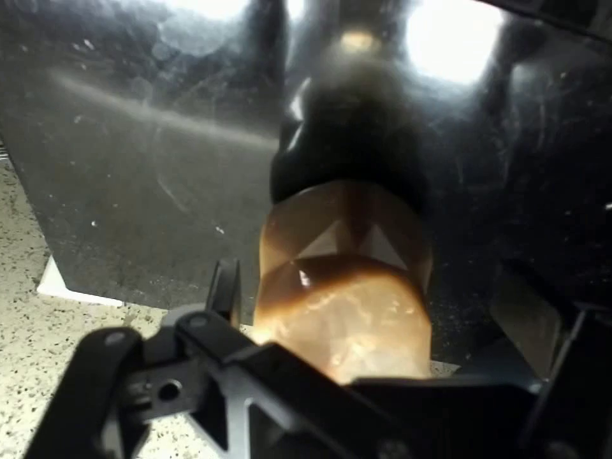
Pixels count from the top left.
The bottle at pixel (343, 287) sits 0.145 meters from the camera.
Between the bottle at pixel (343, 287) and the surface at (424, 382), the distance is 0.050 meters.
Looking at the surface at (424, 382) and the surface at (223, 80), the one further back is the surface at (223, 80).
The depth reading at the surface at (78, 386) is 0.090 meters.
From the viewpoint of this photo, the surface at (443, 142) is 0.156 meters away.
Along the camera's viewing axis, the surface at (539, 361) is 0.136 meters out.
